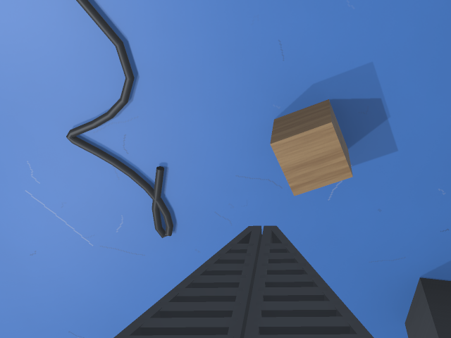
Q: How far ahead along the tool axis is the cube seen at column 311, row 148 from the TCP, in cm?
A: 9.2 cm
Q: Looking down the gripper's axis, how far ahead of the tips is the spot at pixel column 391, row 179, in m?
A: 0.121 m
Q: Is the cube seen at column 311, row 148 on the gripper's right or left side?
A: Right
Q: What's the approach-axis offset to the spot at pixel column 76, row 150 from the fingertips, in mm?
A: 124 mm
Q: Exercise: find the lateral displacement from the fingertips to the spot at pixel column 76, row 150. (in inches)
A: Left: 4.3 in
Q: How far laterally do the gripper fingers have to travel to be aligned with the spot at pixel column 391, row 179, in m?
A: Right: 0.060 m
